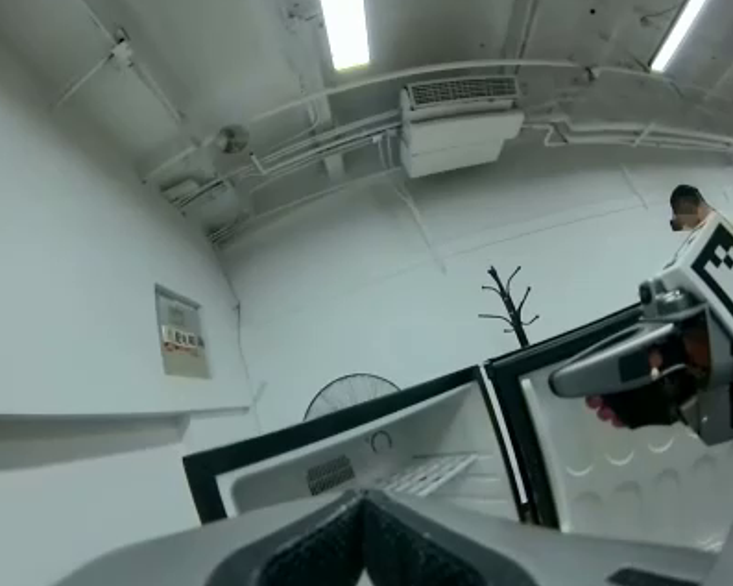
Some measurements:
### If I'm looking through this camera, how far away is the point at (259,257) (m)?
I'd say 2.404 metres.

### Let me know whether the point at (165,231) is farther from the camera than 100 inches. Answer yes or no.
no

